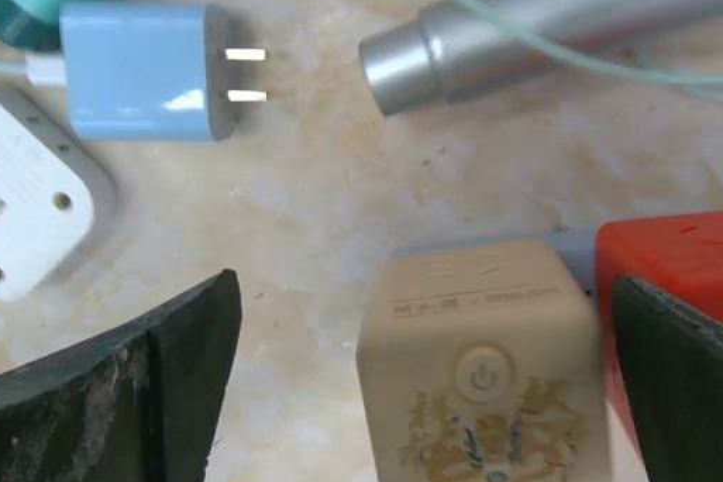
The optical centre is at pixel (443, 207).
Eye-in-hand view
Question: Find the displacement vector from the gripper fingertips to the white power strip, in centimeters, with components along the camera axes, x right, y forward, z up.
Answer: (-14.0, 4.8, 2.4)

Question: the fingertips are the origin. camera axes are x right, y forward, z up. where is the beige cube socket, in centimeters?
Answer: (1.2, -1.4, -1.3)

